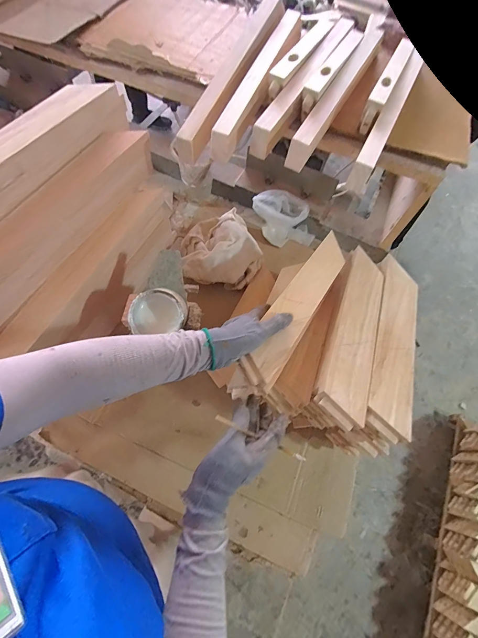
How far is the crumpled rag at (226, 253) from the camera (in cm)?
67.6
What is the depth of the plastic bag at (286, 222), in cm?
75.4
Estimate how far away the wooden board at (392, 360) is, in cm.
46.9
